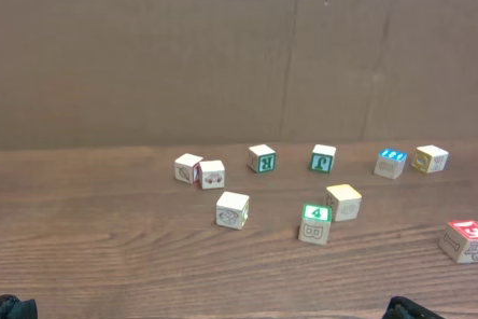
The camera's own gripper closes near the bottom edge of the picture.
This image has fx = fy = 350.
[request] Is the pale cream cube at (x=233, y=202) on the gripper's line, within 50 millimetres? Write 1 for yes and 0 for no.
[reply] 0
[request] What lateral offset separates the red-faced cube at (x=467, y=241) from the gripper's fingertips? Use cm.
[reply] I'd say 26.2 centimetres right.
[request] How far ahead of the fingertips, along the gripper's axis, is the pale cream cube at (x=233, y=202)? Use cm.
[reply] Close to 28.0 centimetres.
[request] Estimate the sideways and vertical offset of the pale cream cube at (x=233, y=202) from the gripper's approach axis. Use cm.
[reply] It's 4.3 centimetres right and 11.1 centimetres down.
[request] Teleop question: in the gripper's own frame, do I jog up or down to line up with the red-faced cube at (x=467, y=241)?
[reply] Go down.
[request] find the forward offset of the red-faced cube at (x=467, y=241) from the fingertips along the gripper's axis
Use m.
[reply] 0.208 metres forward.
